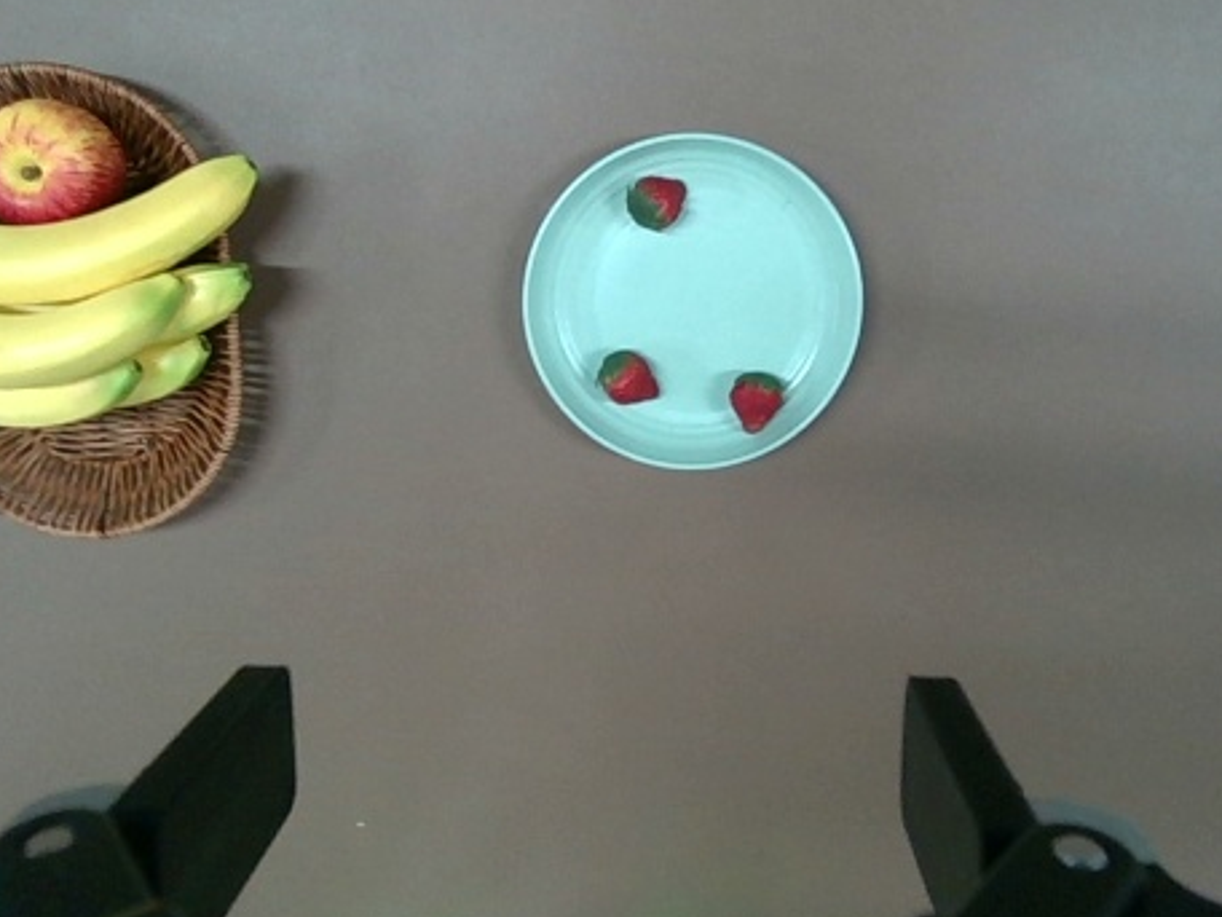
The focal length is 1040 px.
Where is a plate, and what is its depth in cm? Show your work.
Position in the image: (727, 290)
Opposite edges: (523, 302), (864, 302)
Size in pixels = 864 − 523 = 341 px
True size ≈ 20.0 cm
Depth = focal length × true size ÷ size in pixels = 1040 × 20.0 ÷ 341 = 61.0 cm
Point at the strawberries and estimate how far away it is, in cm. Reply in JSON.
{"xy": [628, 379], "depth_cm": 61.4}
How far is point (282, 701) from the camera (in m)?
0.147
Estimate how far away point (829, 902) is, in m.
0.707
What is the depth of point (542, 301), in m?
0.615
